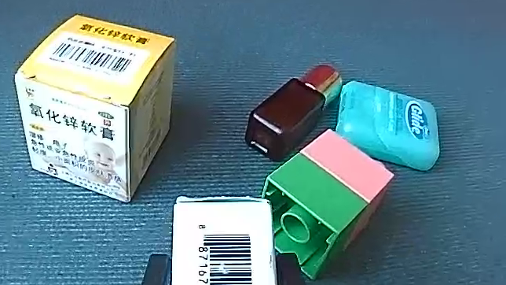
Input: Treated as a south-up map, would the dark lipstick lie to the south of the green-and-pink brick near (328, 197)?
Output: yes
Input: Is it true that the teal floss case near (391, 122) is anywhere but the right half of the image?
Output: no
